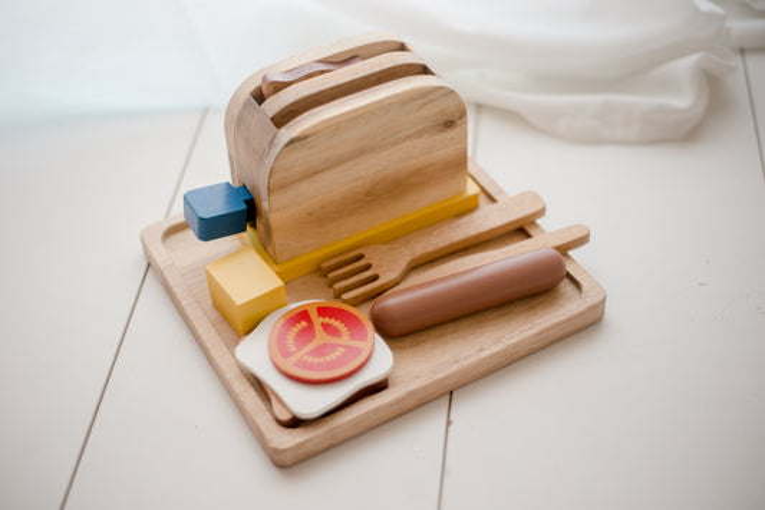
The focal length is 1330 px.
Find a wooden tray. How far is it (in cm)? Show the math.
Pixel: (414, 351)
Endpoints: (194, 334), (599, 316)
Apparent size = sqrt((599 - 194)^2 + (334 - 316)^2) = 405 px
True size ≈ 23.4 cm
Depth = focal length * true size / apparent size = 1330 * 23.4 / 405 = 76.8 cm
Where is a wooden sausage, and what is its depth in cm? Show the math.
Pixel: (467, 292)
Endpoints: (372, 321), (564, 262)
Apparent size = sqrt((564 - 372)^2 + (321 - 262)^2) = 201 px
True size ≈ 11.6 cm
Depth = focal length * true size / apparent size = 1330 * 11.6 / 201 = 76.8 cm
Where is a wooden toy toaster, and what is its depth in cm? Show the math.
Pixel: (343, 141)
Endpoints: (231, 178), (464, 104)
Apparent size = sqrt((464 - 231)^2 + (178 - 104)^2) = 244 px
True size ≈ 14.4 cm
Depth = focal length * true size / apparent size = 1330 * 14.4 / 244 = 78.5 cm
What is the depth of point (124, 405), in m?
0.751
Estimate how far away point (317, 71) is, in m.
0.787
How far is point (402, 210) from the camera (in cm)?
82.6
